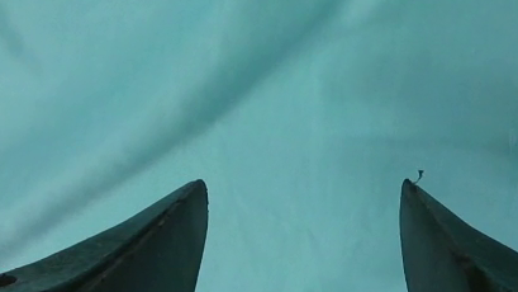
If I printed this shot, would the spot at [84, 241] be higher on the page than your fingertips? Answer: No.
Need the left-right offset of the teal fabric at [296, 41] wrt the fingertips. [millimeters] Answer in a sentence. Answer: The off-center distance of the teal fabric from the gripper centerline is 4mm left.
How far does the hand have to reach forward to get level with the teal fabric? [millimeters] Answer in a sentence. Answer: Only counting the approach direction, the teal fabric is forward of the fingertip plane by 72mm.
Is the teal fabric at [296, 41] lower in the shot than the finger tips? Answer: No.
